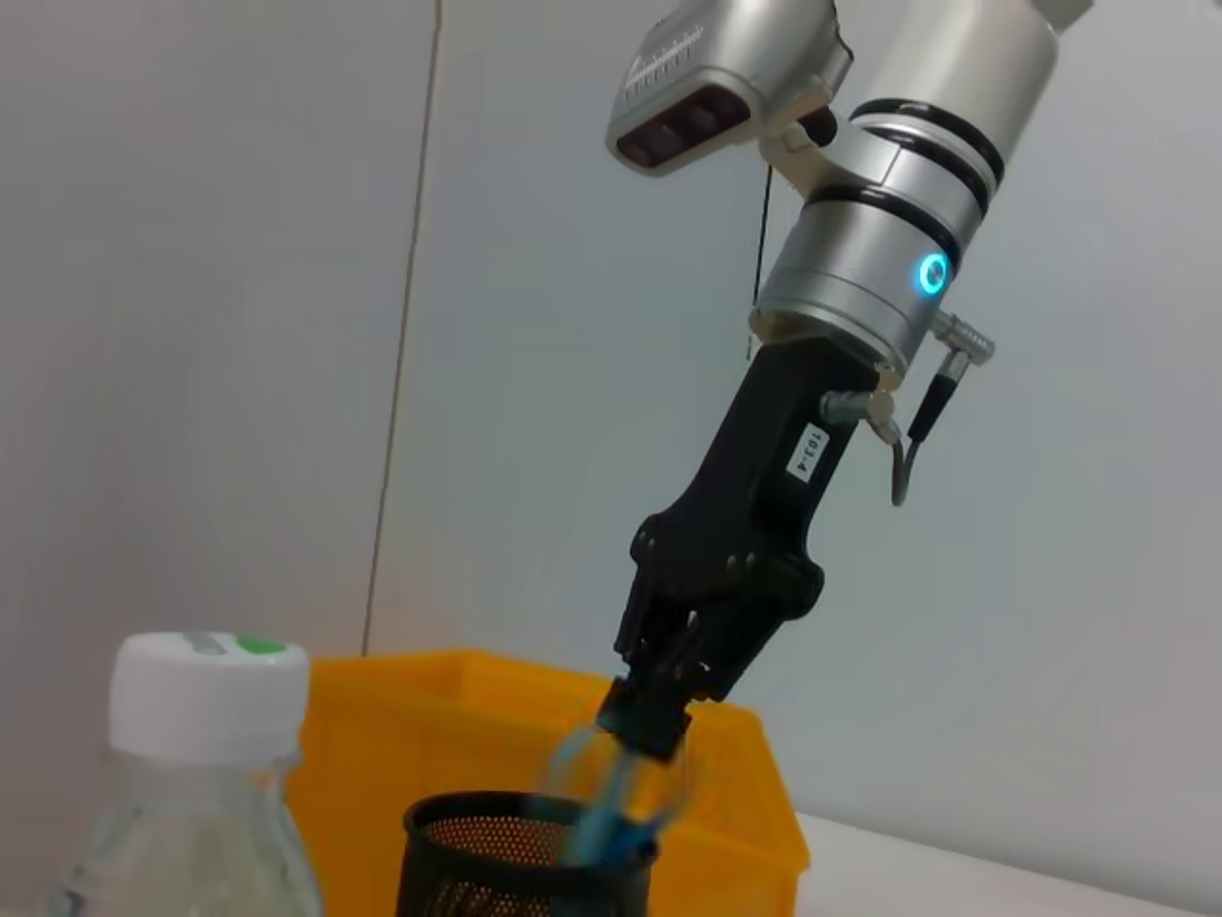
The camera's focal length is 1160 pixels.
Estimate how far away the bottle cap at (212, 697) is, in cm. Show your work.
Physical size ≈ 3.1 cm
Edges: (111, 694), (305, 701)
Apparent size = sqrt((305 - 111)^2 + (701 - 694)^2) = 194 px
Depth = focal length * physical size / apparent size = 1160 * 3.1 / 194 = 18.5 cm
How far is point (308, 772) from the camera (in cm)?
53.4
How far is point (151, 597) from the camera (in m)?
0.49
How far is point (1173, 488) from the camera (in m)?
0.77
